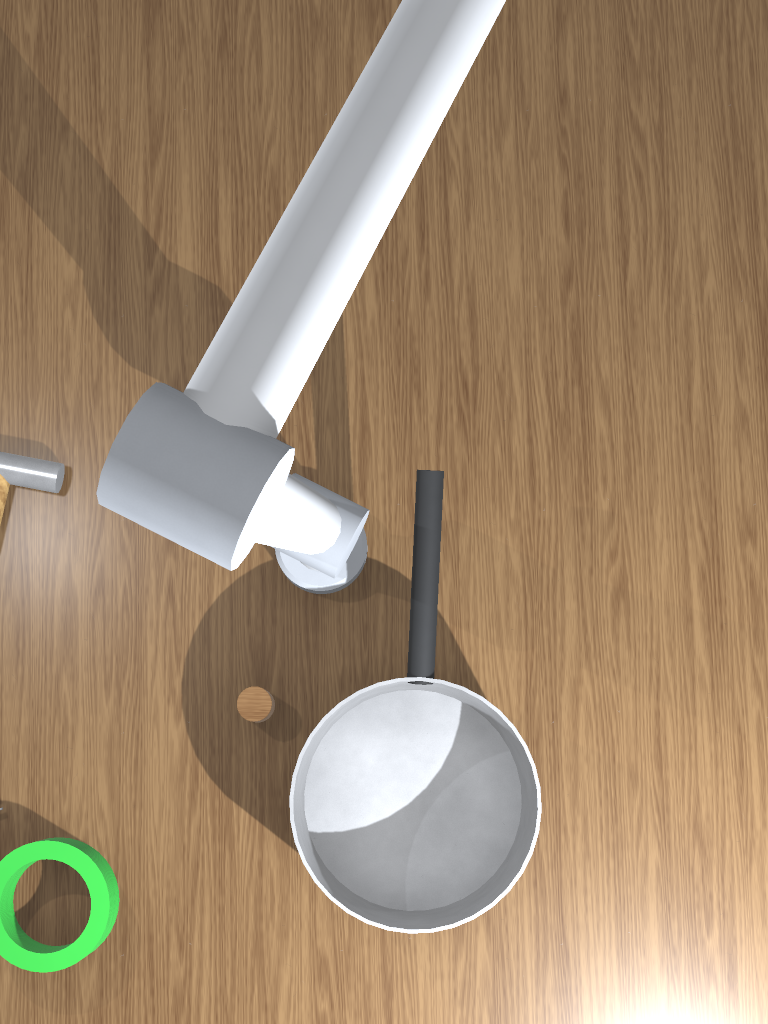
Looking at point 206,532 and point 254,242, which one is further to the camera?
point 254,242

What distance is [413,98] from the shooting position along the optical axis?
0.741 metres

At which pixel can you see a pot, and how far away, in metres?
(416, 782), 1.337 metres

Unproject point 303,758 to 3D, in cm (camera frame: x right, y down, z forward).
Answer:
(-6.5, 19.8, 124.5)

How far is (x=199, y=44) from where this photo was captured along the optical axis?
1.444 metres

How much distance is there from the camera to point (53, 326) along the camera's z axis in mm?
1403

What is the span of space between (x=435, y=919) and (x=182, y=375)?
0.525m

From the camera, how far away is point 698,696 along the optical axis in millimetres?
1352

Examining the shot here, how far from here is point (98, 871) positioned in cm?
128.3

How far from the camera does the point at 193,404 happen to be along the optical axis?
0.674 m

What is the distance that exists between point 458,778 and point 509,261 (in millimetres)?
468

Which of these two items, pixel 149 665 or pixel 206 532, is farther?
pixel 149 665

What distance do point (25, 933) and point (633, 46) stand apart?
968 millimetres

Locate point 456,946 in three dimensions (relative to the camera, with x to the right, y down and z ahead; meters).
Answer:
(0.062, 0.371, 1.320)

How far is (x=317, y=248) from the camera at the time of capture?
2.313 feet

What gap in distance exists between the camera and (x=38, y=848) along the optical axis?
1.286 m

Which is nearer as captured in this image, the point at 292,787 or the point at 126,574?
the point at 292,787

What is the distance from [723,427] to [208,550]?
82.0cm
